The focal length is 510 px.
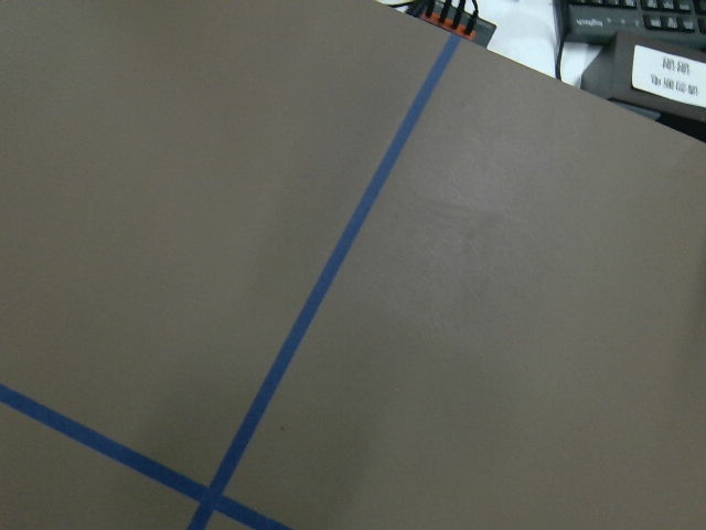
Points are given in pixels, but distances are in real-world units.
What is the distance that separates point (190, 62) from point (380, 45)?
0.505 ft

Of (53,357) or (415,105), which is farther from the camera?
(415,105)

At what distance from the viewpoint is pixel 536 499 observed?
1.099ft

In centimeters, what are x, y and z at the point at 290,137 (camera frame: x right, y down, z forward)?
(-4.8, -9.7, 39.3)

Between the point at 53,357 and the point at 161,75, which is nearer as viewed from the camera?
the point at 53,357

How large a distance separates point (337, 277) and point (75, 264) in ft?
0.601

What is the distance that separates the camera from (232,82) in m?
0.403

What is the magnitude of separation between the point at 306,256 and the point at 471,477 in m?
0.187

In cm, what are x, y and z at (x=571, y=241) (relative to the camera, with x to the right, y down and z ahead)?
(16.6, -1.7, 38.6)

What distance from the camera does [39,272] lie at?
0.353m

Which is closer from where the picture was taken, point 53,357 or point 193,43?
point 53,357

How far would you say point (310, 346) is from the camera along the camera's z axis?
352 mm

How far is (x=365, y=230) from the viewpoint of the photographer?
1.238ft

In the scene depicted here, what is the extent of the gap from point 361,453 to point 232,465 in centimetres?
8.4

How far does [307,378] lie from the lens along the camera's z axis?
34.6cm

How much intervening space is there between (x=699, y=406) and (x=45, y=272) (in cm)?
46.9

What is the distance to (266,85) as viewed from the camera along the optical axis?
404 mm

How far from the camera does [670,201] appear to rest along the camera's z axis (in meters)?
0.400

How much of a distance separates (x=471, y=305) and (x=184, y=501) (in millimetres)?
231

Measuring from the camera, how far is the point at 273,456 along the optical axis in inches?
13.06

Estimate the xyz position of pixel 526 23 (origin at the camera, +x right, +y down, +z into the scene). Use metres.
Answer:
(0.192, -0.265, 0.563)
